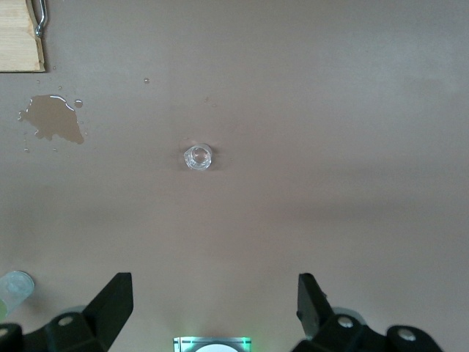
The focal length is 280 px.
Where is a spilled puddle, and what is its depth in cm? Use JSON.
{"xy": [49, 113], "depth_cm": 57.2}
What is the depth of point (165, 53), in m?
0.545
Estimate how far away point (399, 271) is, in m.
0.670
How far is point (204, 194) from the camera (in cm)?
61.9
